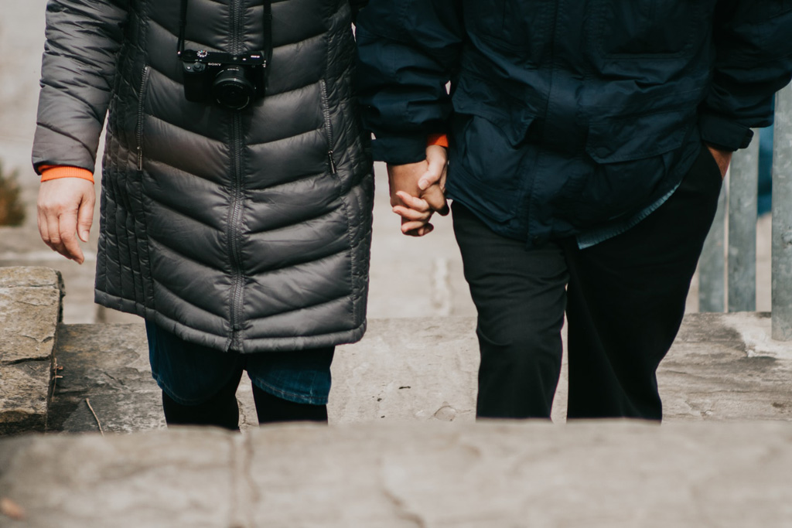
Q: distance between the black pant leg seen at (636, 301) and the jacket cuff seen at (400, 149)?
0.44 m.
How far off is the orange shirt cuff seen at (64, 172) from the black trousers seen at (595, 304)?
0.84 m.
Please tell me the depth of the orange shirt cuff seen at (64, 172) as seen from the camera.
2.11 m.
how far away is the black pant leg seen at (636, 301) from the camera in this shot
2.25 m.
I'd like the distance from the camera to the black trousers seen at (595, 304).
2.26 m.
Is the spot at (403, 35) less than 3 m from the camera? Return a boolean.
True
